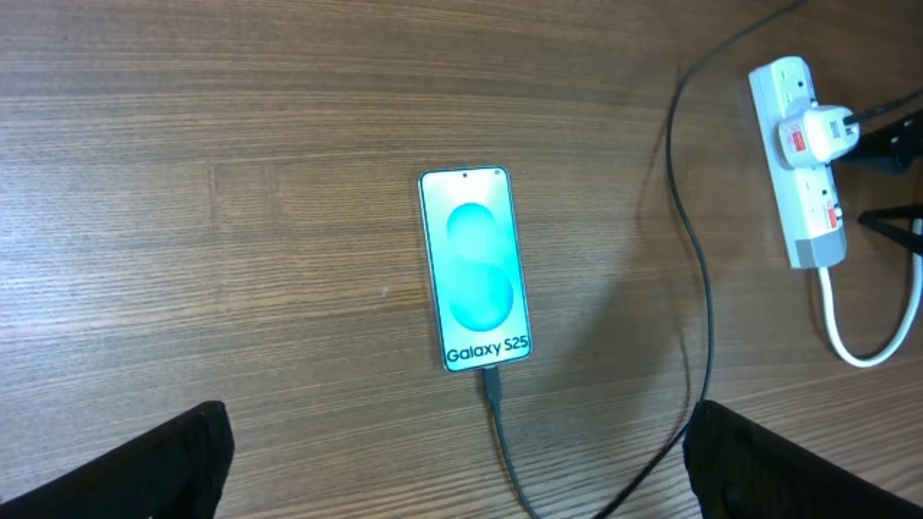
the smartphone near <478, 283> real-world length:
5.7 inches
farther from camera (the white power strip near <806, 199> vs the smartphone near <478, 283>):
the white power strip
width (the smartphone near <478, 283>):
2.7 inches
